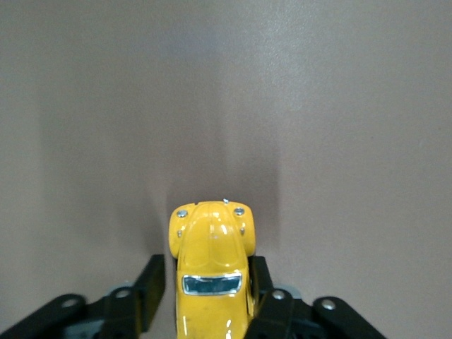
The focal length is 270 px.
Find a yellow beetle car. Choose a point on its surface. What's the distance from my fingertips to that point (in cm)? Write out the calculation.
Where the fingertips would meet: pixel (209, 270), depth ≈ 16.4 cm
Yellow beetle car: pixel (212, 236), depth ≈ 12.9 cm
Ahead = object depth − fingertip depth = 12.9 − 16.4 = -3.5 cm
Right of the fingertips ≈ 0.4 cm
Down from the fingertips ≈ -2.8 cm
Distance = √(ahead² + right² + down²) = √((-3.5)² + 0.4² + (-2.8)²) = 4.5 cm
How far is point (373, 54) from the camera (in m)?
0.161
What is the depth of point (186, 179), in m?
0.162
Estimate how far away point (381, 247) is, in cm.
16.4
